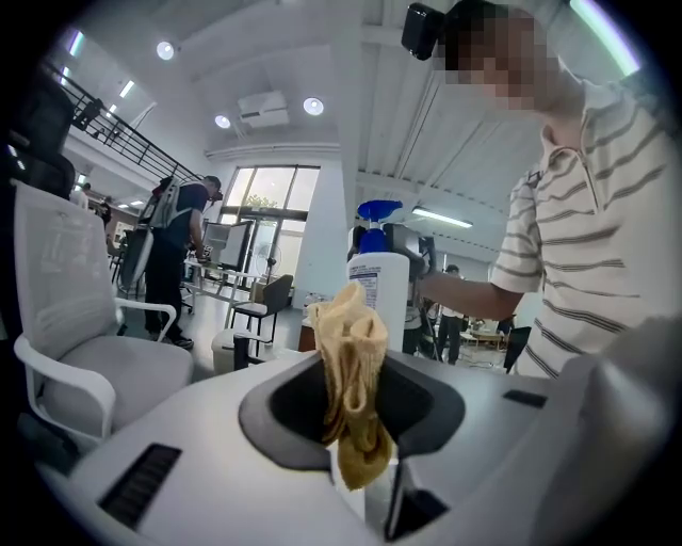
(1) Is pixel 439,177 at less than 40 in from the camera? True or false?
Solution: False
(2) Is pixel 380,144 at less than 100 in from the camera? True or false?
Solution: True
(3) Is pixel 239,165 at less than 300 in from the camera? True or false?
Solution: True
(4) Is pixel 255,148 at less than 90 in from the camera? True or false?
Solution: False
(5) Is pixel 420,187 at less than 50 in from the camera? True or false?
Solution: False
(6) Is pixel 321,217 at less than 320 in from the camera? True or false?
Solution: True
